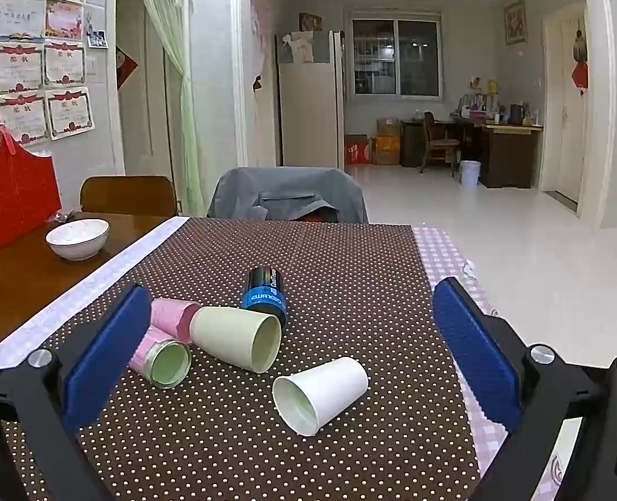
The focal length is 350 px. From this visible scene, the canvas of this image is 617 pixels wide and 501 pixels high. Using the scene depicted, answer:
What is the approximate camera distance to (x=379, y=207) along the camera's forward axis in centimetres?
320.4

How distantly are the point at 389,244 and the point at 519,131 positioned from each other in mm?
3613

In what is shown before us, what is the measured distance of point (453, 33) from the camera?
4.088m

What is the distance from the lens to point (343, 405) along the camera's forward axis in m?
0.353

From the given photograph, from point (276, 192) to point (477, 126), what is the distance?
11.936ft

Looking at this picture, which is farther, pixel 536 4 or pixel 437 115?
pixel 437 115

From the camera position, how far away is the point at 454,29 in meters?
4.061

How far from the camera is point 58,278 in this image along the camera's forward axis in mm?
621

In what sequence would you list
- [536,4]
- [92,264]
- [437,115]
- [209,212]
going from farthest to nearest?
[437,115]
[536,4]
[209,212]
[92,264]

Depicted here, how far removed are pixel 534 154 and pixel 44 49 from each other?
448.7cm

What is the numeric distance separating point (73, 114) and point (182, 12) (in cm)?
130.4

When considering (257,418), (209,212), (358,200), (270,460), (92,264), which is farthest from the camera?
(209,212)

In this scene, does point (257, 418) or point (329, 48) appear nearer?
point (257, 418)

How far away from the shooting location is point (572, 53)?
253.2 centimetres

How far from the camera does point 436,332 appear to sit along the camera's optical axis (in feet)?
1.619

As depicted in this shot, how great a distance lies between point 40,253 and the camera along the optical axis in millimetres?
717

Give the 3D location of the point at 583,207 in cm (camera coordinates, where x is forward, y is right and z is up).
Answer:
(259.1, 261.9, 25.8)

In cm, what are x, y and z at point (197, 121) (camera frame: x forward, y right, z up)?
(236.1, -81.6, 92.6)

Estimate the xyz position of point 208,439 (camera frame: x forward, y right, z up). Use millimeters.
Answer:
(337, -104, -213)

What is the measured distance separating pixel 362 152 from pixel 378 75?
1180 millimetres

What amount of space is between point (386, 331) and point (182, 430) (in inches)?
12.34

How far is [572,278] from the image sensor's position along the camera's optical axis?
1.822 meters

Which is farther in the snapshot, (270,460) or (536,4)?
(536,4)
